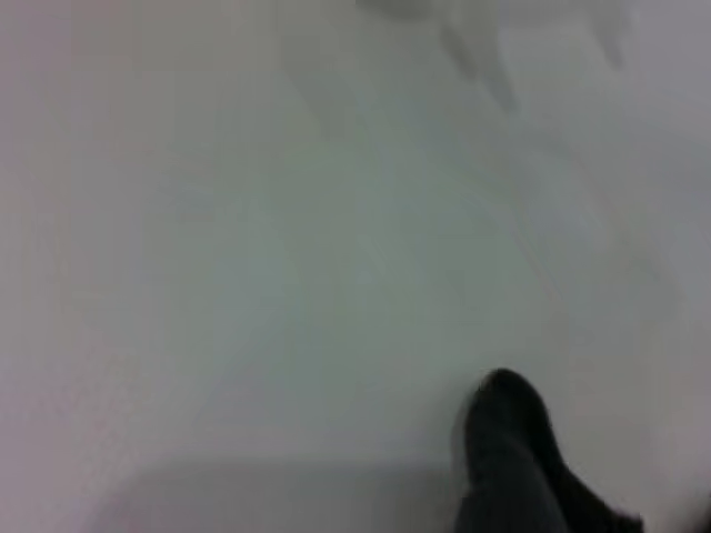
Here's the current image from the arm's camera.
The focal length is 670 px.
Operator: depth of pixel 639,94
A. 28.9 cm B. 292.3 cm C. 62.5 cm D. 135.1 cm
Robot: A
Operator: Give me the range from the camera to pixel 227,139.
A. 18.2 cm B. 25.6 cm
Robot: A
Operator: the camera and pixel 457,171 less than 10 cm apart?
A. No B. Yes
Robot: A
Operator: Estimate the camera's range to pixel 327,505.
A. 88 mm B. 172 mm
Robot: B
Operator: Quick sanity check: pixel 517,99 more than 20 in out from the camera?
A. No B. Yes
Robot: A
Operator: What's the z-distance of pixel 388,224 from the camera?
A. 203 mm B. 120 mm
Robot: A
